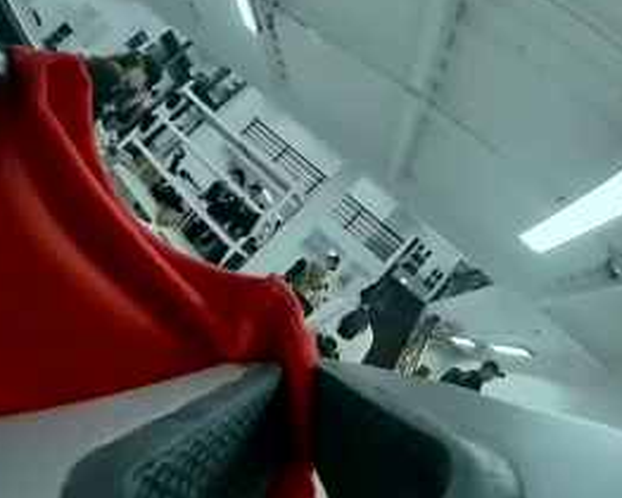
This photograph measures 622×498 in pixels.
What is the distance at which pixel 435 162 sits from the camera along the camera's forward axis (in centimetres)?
314.9

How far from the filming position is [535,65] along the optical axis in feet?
5.130

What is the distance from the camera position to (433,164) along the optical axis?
125.55 inches

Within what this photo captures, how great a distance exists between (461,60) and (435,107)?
0.515m

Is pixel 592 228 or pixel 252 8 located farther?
pixel 252 8

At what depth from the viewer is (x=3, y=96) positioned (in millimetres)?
156

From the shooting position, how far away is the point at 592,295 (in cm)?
240.0

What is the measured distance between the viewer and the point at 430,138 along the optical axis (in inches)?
113.19

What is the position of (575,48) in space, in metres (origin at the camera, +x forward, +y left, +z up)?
(1.307, -1.282, 0.904)

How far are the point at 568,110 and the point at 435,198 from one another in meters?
2.092

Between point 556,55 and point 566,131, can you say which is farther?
point 566,131

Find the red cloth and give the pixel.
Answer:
(20,269)

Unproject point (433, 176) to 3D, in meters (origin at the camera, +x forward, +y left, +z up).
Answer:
(3.364, -1.207, 0.689)

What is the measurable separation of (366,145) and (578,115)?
97.20 inches

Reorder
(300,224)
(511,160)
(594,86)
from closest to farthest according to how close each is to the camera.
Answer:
1. (594,86)
2. (511,160)
3. (300,224)

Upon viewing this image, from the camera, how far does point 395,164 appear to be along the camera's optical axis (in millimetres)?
3452

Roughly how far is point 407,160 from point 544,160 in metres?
1.553

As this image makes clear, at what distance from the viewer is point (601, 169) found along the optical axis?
1752 mm
